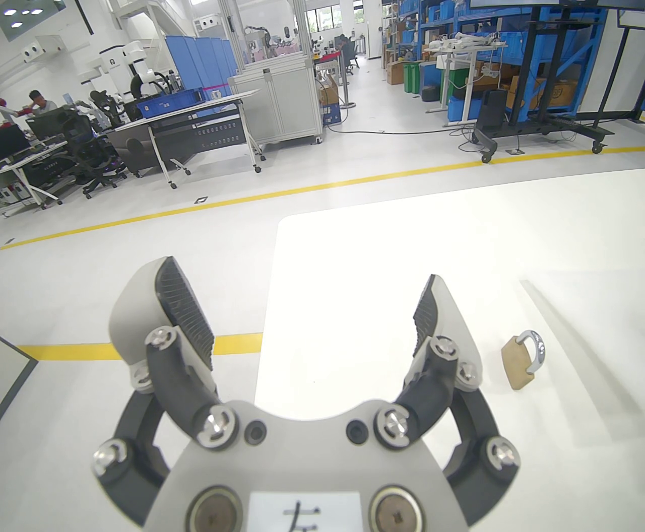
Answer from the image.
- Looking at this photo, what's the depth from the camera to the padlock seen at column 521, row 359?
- 0.22 meters
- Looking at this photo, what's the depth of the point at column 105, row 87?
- 3.02 meters
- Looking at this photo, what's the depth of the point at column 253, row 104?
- 2.68 meters
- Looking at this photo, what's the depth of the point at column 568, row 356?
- 0.24 meters
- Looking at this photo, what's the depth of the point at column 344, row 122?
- 3.38 meters
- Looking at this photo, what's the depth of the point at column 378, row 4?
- 5.02 meters
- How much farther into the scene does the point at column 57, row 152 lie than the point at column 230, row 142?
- 0.58 meters
